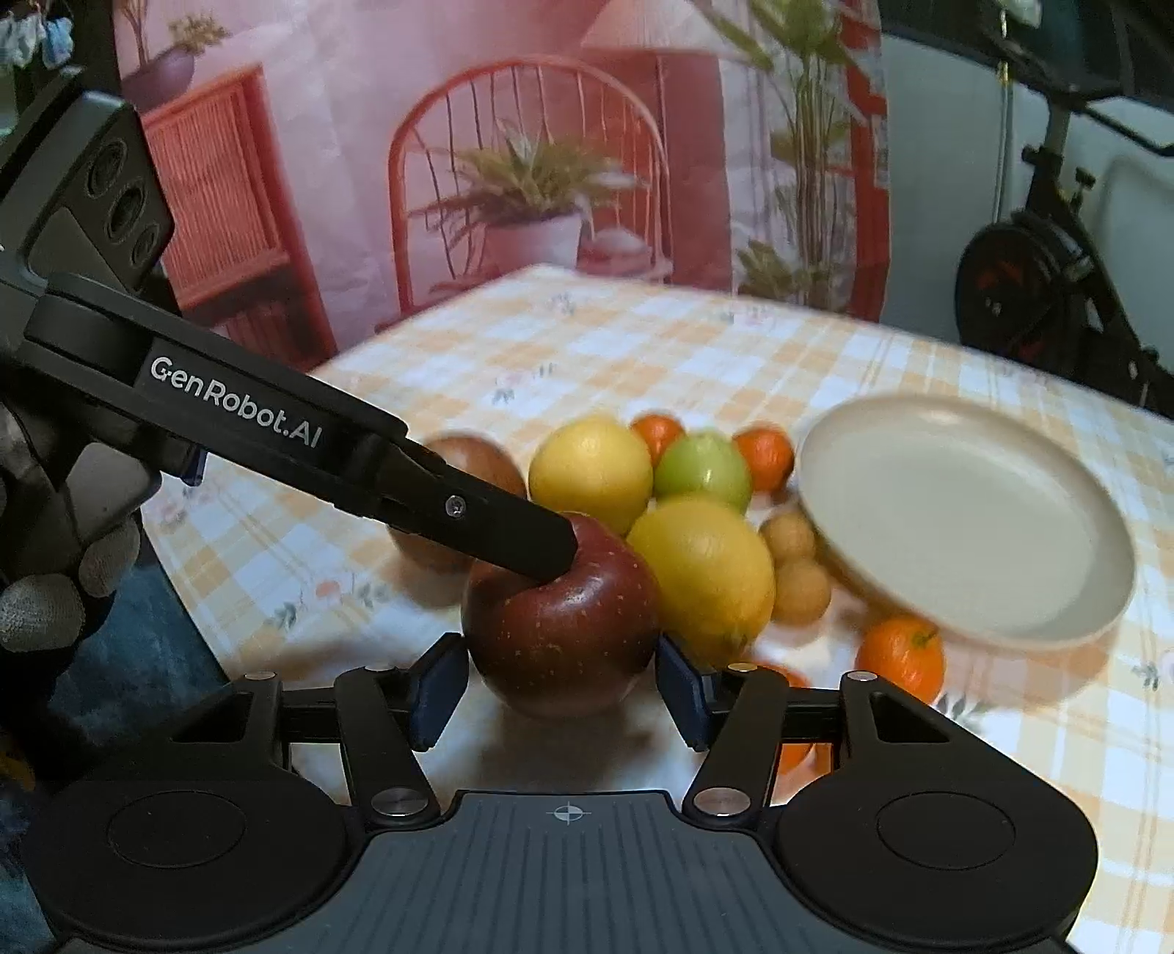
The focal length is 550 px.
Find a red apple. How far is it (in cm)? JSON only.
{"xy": [564, 647], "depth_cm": 12.4}
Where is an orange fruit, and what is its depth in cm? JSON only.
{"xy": [902, 647], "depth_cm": 15.6}
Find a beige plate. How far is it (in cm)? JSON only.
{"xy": [943, 501], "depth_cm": 23.6}
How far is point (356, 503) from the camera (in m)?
0.09
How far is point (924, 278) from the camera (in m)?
1.17
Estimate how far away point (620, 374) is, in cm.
39.5
